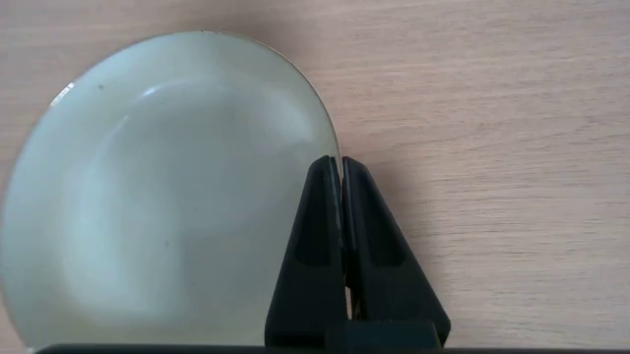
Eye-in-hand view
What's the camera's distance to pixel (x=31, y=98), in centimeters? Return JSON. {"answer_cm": 19.0}
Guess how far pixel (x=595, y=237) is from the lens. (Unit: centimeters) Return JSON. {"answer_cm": 13.2}
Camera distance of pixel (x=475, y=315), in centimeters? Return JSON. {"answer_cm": 13.5}
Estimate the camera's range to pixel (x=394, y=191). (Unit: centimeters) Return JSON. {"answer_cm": 14.7}
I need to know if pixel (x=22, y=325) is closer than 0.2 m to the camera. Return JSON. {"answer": true}
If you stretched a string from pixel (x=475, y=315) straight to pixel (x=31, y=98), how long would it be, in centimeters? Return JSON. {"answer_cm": 26.5}
